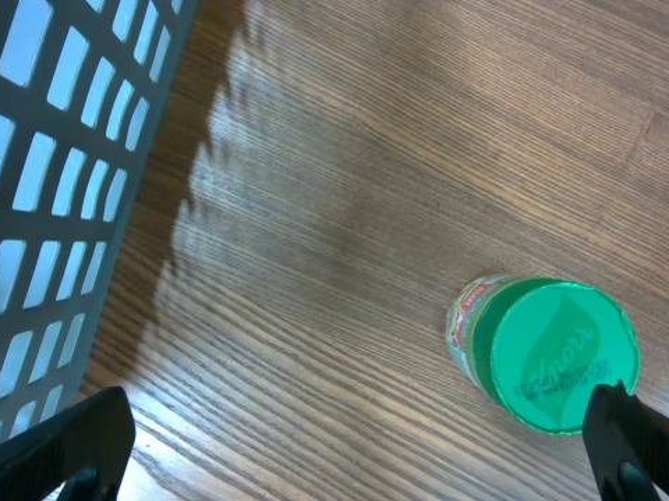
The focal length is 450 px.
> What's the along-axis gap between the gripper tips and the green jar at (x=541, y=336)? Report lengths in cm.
about 8.6 cm
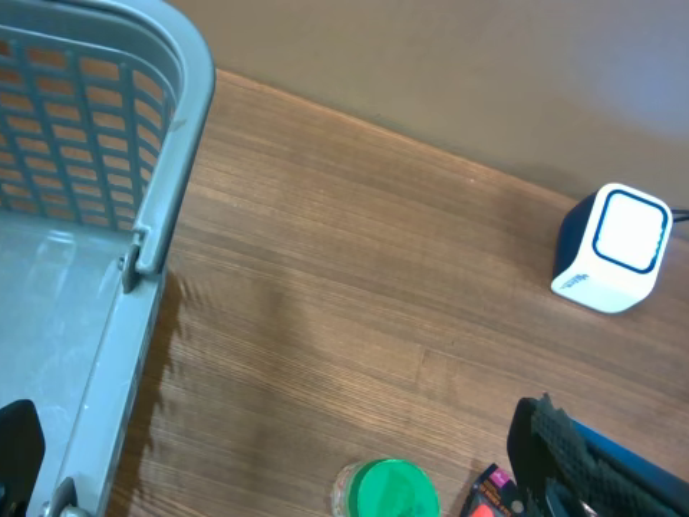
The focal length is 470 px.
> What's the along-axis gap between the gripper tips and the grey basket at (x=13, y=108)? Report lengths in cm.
about 27.6 cm
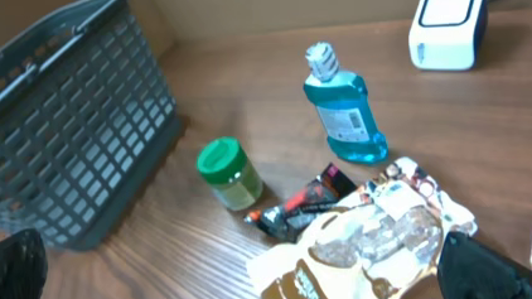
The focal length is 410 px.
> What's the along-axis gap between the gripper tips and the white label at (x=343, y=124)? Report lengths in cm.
about 37.8 cm
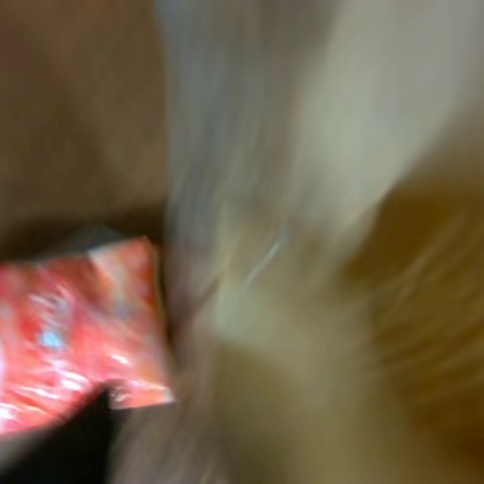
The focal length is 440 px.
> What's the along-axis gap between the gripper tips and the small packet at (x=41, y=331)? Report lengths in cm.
about 4.3 cm
